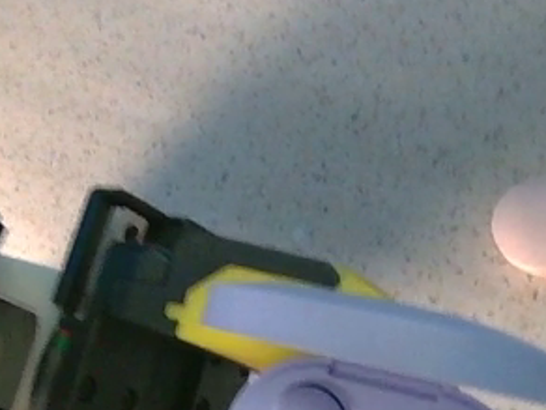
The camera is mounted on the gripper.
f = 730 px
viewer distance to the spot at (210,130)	45.6 centimetres
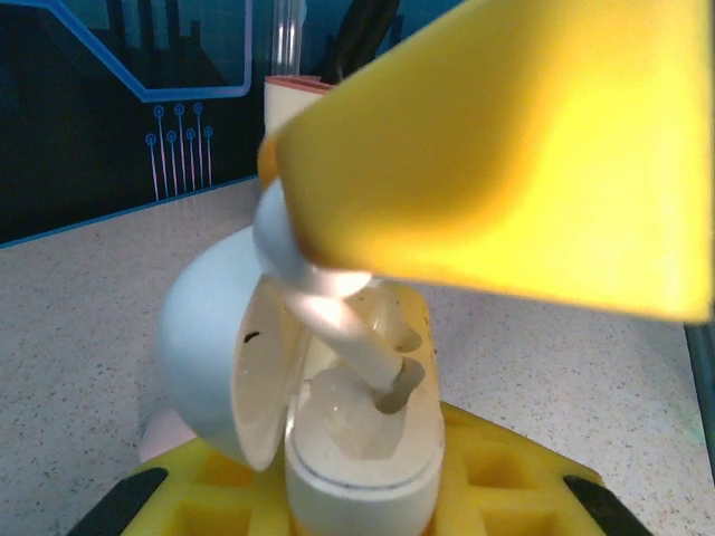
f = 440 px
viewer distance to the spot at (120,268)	48.5 centimetres
